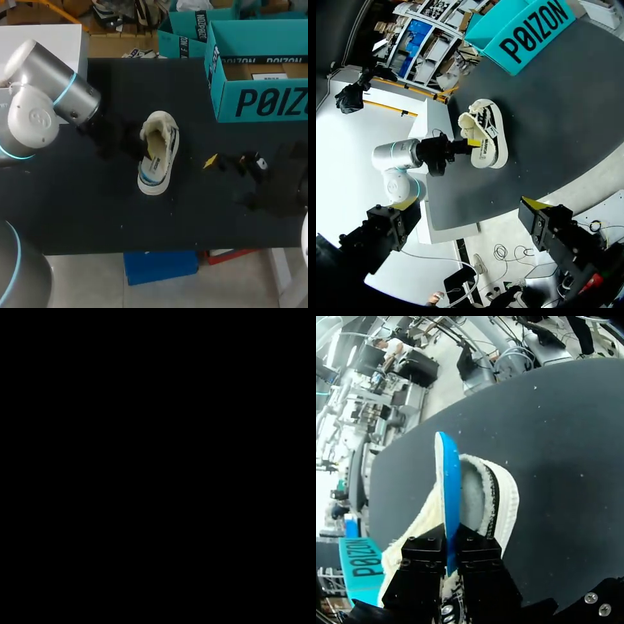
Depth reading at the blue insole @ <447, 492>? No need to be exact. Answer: I'd say 9 cm.
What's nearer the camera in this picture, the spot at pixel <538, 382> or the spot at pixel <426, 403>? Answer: The spot at pixel <538, 382> is nearer.
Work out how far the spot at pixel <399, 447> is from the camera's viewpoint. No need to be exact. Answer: Estimated at 35 cm.
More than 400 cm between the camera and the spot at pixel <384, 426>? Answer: Nope
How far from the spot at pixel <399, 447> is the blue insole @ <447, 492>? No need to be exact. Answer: It's about 33 cm.
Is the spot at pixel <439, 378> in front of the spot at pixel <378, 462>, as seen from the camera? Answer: Nope
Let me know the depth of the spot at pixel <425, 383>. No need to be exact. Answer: About 177 cm from the camera.
